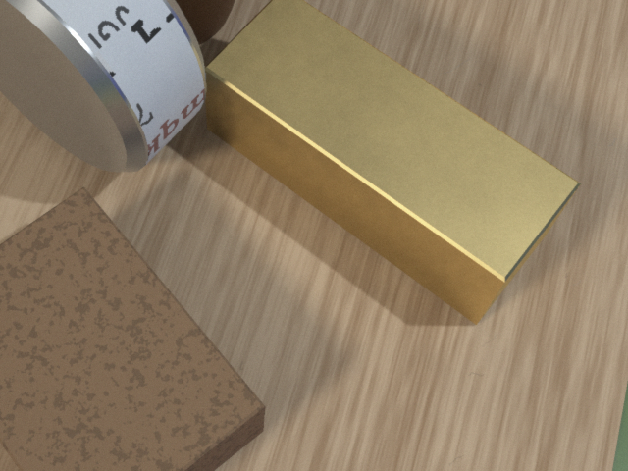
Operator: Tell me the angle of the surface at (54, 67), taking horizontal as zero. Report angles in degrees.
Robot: 90
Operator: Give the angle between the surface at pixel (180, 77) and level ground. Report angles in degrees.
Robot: 73
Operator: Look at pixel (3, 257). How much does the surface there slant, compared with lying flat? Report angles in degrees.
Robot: 0
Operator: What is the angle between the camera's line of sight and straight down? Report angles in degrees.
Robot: 24
